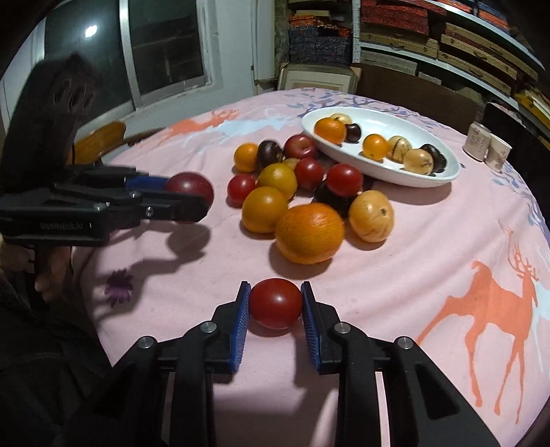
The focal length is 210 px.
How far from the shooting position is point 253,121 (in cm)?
36.6

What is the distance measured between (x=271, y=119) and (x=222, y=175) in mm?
210

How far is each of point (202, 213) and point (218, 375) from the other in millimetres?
101

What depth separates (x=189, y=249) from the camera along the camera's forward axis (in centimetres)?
16.6

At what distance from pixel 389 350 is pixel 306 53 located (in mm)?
1926

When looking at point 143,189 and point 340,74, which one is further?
point 340,74

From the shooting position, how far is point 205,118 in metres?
0.40

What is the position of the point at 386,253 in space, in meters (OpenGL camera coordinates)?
(0.091, -0.015, -0.158)

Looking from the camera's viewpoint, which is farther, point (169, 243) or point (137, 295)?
point (169, 243)

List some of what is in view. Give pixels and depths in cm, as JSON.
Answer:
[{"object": "red tomato", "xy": [275, 303], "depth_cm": 10.3}]

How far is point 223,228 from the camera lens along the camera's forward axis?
0.602 ft

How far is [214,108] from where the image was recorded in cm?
125.5

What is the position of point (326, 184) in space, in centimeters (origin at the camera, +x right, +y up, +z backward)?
(4.6, 4.6, -18.6)

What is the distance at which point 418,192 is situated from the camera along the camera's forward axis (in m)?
0.22

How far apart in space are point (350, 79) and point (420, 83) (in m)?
0.48

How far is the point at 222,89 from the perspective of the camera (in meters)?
1.21

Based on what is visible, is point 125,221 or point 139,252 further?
point 139,252

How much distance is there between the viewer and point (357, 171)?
166mm
